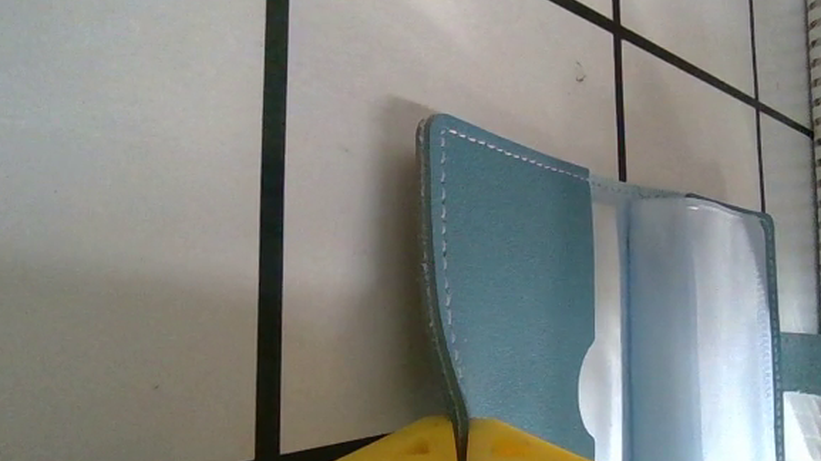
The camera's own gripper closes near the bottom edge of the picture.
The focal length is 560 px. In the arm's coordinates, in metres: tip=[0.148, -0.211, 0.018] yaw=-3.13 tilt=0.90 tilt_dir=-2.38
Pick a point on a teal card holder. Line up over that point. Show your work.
Teal card holder: pixel (511, 285)
Spot straight below the gripper: (411, 437)
Offset right in the image ~ 0.015 m
Offset up in the image ~ 0.028 m
Image right, in the arm's axes = (cos(yaw), sin(yaw)) = (cos(-3.13), sin(-3.13)) = (-1.000, -0.012)
Image up, in the arm's axes = (-sin(yaw), cos(yaw)) = (0.012, -1.000)
Move = offset right * image right + offset up * image up = 0.015 * (-1.000, -0.012) + 0.028 * (0.012, -1.000) = (-0.015, -0.028) m
Goal = tip + move = (0.148, -0.211) + (-0.015, -0.028) = (0.133, -0.239) m
Length of the move = sqrt((-0.015)**2 + (-0.028)**2) = 0.032 m
Lined up already (within 0.02 m)? 0.032 >= 0.02, so no
